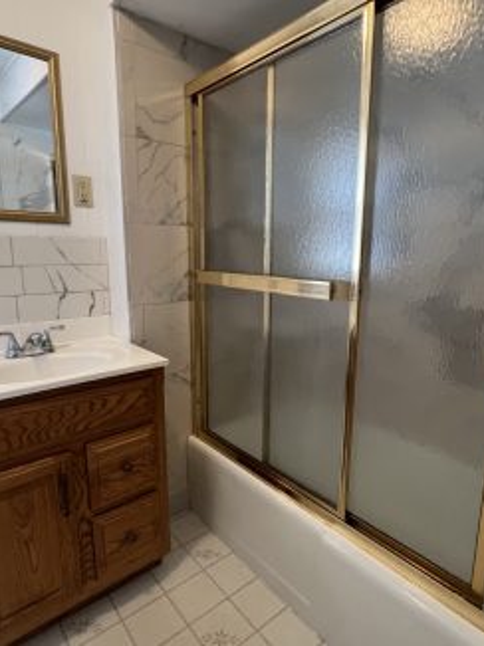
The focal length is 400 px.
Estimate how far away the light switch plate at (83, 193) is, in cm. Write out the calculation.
Edges: (81, 174), (83, 208)
Physical span ≈ 13.0 cm
Apparent span = √((83 − 81)² + (208 − 174)²) = 34 px
Depth = focal length × physical span ÷ apparent span = 400 × 13.0 ÷ 34 = 152.9 cm
